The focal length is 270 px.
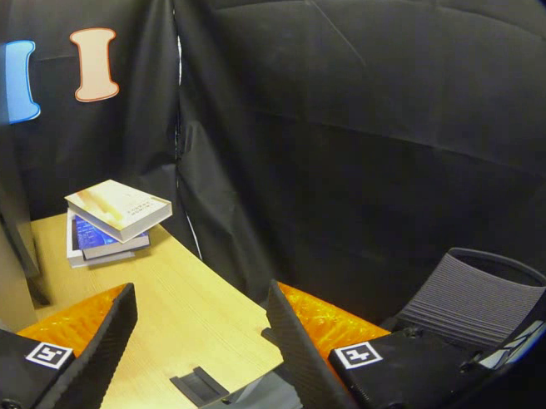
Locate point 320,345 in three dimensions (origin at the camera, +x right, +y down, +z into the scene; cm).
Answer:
(2.3, 6.4, 9.2)

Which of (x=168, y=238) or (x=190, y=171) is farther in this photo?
(x=190, y=171)

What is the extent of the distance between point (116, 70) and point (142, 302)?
834 millimetres

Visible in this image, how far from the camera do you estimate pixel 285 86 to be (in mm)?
624

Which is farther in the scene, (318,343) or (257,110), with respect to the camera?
(257,110)

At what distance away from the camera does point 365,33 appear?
0.46 metres

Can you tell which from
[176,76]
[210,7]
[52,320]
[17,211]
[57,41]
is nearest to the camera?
[52,320]

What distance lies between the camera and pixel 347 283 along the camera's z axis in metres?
0.74

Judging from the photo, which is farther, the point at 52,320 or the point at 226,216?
the point at 226,216

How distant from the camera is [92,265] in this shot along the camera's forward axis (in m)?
0.50

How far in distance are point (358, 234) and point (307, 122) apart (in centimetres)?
34.6

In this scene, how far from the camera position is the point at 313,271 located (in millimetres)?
788

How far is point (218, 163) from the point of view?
0.89m

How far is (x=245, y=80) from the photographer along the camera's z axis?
68.1cm

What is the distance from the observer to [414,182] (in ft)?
1.80

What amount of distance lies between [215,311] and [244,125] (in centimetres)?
57.2

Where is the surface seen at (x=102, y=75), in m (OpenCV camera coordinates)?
(-0.543, -0.490, 0.643)

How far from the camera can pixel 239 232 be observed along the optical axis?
0.90m

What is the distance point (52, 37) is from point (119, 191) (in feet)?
2.04

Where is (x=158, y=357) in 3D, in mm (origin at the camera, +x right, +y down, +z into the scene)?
(-171, 310, 358)

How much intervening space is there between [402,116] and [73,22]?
1.00 m

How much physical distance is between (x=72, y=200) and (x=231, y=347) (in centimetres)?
56.5

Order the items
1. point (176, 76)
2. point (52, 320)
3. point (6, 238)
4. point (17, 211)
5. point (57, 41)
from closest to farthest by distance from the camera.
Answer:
point (52, 320) < point (6, 238) < point (17, 211) < point (57, 41) < point (176, 76)
